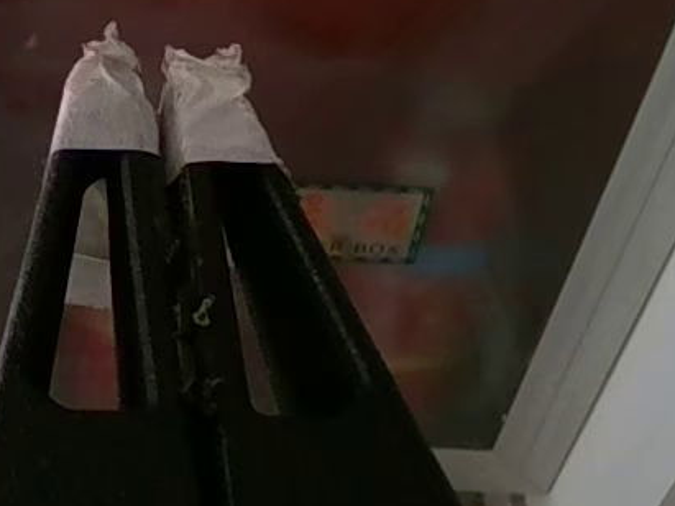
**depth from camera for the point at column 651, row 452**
roughly 104.2cm

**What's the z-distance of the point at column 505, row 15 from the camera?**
roughly 80.2cm

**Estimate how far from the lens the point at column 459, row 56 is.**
roughly 82.5cm

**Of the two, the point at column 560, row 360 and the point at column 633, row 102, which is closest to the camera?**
the point at column 633, row 102

